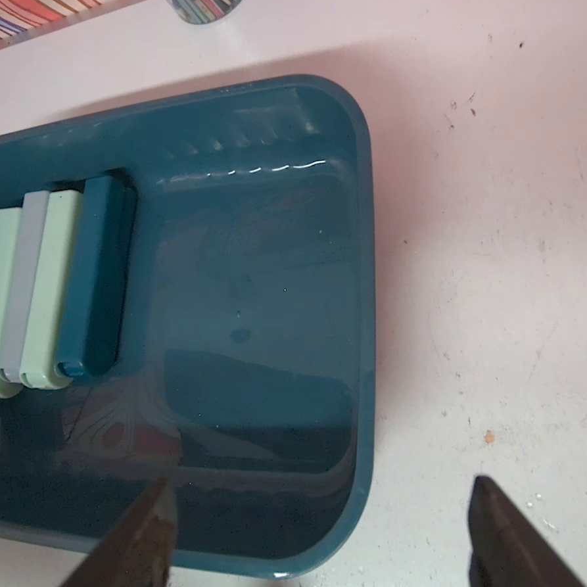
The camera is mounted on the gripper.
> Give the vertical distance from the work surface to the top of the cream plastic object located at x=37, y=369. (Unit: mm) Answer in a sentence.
Measured up from the work surface, the highest point of the cream plastic object located at x=37, y=369 is at 33 mm.
